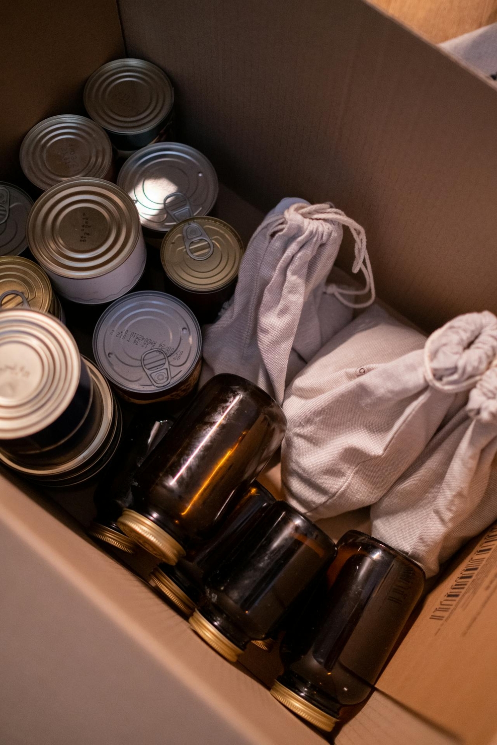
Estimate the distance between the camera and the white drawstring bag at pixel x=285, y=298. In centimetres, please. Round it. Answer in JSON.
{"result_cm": 57}
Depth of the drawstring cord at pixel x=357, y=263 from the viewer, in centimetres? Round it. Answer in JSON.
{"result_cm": 57}
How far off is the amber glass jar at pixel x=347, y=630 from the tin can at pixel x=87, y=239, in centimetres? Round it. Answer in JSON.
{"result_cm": 33}
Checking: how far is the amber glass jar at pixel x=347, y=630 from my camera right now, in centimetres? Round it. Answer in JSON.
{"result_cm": 51}
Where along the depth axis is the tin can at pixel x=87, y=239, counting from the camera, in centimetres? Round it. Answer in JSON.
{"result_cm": 55}
